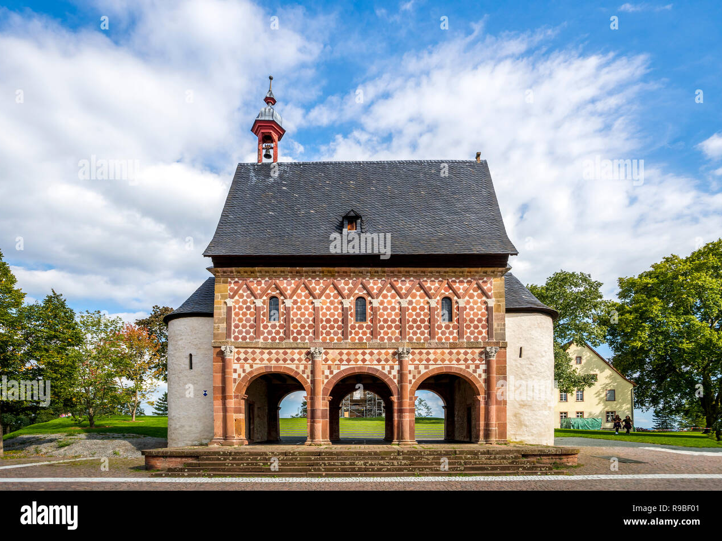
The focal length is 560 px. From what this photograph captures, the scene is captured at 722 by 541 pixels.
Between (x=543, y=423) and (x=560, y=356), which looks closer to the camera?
(x=543, y=423)

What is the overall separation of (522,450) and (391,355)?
22.6 ft

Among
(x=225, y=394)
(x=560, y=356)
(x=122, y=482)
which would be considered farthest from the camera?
(x=560, y=356)

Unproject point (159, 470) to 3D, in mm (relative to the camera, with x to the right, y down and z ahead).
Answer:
(-6970, 6919, 19506)

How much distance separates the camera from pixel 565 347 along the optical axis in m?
41.8

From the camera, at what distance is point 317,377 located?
24.2 m

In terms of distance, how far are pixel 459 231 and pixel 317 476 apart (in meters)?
13.3

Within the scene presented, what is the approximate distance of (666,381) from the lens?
134ft

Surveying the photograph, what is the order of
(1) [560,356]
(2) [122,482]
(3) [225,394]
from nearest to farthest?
(2) [122,482] → (3) [225,394] → (1) [560,356]

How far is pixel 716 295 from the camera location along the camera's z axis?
38349mm

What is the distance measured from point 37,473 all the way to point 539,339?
69.1 feet

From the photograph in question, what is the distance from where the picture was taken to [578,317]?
4068 cm

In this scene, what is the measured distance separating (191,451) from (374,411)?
165 ft

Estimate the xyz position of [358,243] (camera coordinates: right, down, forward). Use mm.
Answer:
(-104, -1238, 25922)

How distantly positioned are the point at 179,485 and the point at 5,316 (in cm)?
1588

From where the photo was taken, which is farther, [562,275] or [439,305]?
[562,275]

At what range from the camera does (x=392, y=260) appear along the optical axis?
83.1 ft

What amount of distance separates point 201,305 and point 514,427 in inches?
616

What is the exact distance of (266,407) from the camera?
3038cm

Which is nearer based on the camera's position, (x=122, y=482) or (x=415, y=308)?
(x=122, y=482)

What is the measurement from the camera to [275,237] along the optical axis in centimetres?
2626

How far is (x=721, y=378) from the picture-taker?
38538 mm

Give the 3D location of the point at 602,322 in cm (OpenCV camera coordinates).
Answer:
(1899, 407, 4447)
